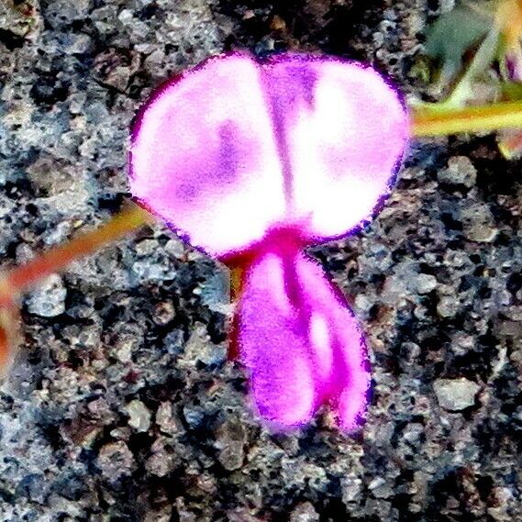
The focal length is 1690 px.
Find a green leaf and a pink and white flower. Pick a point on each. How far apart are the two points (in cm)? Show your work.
Green leaf: pixel (456, 37), depth: about 7.9 cm
Pink and white flower: pixel (276, 205), depth: about 6.3 cm
Offset in the image plane: about 1.2 cm
Depth offset = 7.9 - 6.3 = 1.6 cm
Total distance = sqrt(offset in the image plane^2 + depth offset^2) = sqrt(1.2^2 + 1.6^2) = 2.0 cm
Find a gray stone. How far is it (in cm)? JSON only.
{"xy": [230, 444], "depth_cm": 8.0}
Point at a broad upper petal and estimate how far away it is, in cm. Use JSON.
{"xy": [209, 157], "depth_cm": 6.2}
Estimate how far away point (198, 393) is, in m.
0.081
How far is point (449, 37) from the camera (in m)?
0.079
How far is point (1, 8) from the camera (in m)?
0.080
